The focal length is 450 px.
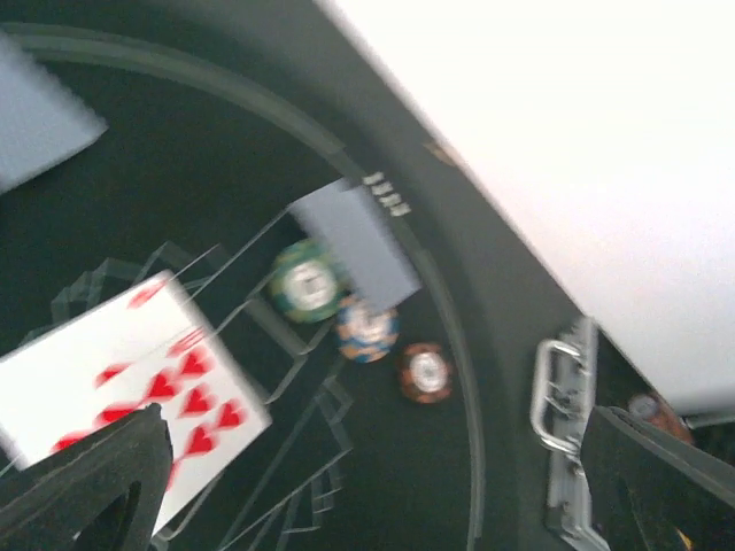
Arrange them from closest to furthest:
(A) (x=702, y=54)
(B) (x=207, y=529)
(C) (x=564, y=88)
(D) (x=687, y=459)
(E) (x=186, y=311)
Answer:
(D) (x=687, y=459) → (B) (x=207, y=529) → (E) (x=186, y=311) → (A) (x=702, y=54) → (C) (x=564, y=88)

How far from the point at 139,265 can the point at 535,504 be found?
1.058ft

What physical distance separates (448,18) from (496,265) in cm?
21.6

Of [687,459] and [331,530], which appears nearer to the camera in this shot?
[687,459]

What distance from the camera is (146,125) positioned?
0.792ft

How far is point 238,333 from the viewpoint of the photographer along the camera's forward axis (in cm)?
23.4

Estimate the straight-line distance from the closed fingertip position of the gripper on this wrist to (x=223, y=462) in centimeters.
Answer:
14.0

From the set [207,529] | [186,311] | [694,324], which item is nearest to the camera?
[207,529]

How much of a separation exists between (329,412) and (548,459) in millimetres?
222

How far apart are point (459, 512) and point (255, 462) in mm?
148

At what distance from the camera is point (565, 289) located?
50.0cm

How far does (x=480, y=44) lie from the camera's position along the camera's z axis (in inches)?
14.46

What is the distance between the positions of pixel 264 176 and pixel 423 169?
0.554 feet

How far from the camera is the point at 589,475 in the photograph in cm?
9.2

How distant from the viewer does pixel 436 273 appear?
1.181 feet

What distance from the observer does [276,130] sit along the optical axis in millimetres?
302

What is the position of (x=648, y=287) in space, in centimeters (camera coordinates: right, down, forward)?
(29.2, 1.1, 45.5)

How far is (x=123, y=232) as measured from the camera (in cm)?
21.4

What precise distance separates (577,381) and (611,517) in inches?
13.86

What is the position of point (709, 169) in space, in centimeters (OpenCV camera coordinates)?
(28.1, -8.7, 36.0)

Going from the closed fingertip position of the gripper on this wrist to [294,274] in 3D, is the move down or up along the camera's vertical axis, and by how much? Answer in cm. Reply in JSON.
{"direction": "up", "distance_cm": 3.4}

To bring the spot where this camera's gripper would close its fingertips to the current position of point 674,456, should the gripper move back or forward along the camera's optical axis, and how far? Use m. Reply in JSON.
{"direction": "back", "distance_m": 0.028}

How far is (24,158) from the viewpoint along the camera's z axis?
19.0 cm

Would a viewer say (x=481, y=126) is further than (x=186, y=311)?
Yes

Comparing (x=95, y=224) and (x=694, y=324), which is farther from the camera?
(x=694, y=324)

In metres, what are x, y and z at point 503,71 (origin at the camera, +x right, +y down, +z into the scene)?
(0.118, -0.172, 0.375)

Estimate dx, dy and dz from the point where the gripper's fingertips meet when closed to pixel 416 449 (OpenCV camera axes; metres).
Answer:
(0.031, 0.075, 0.187)
